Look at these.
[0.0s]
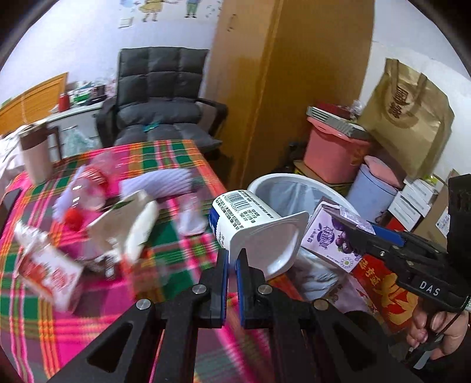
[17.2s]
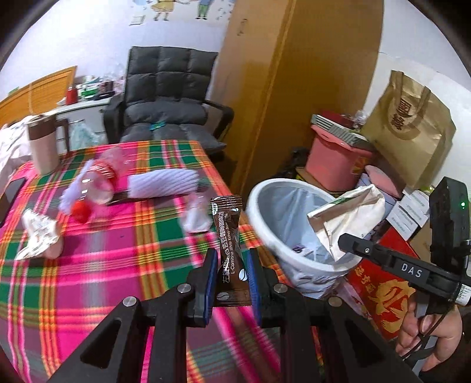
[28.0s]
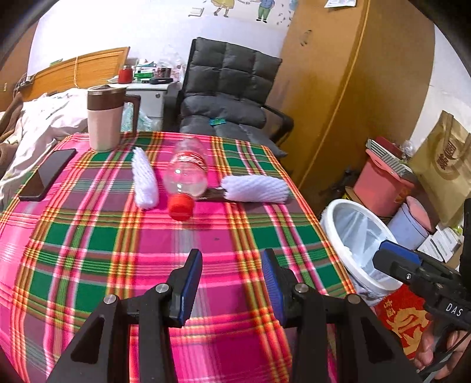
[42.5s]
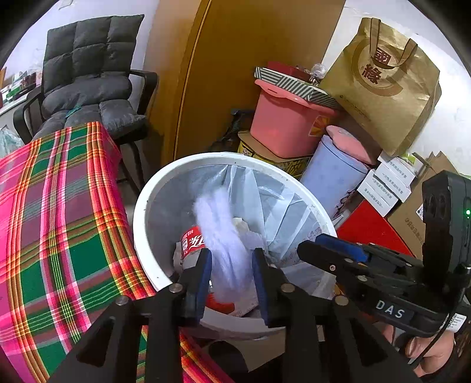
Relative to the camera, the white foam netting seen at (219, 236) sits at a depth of 12.9 cm.
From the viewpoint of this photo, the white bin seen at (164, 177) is 20.4 cm away.
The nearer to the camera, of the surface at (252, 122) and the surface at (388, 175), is the surface at (388, 175).
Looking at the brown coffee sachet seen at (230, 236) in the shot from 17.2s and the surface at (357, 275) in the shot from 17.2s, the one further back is the surface at (357, 275) in the shot from 17.2s.
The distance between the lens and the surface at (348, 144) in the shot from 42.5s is 42.9 cm.
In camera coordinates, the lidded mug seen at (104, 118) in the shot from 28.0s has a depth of 24.8 cm.
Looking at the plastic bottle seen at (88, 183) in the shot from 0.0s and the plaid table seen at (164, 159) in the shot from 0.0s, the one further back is the plaid table.
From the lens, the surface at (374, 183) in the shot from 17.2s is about 50.0 cm away.
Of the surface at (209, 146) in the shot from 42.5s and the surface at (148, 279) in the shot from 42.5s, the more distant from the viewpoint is the surface at (209, 146) in the shot from 42.5s.
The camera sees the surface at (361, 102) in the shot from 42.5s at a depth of 31.1 cm.
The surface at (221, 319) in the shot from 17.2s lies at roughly 15.3 cm from the camera.
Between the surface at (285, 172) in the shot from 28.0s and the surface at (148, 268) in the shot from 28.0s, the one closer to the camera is the surface at (148, 268) in the shot from 28.0s.
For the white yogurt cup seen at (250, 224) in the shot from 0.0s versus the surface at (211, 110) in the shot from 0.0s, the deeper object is the surface at (211, 110) in the shot from 0.0s.
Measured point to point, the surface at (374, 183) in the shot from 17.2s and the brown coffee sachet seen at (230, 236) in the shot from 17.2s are 63.6 cm apart.
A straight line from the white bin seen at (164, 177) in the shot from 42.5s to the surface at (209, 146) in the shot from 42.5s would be 44.8 cm long.
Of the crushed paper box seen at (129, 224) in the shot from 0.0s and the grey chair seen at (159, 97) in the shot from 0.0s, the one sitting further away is the grey chair.
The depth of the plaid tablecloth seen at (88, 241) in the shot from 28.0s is 16.0 cm.
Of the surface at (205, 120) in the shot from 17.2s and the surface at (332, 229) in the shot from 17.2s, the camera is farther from the surface at (205, 120) in the shot from 17.2s.
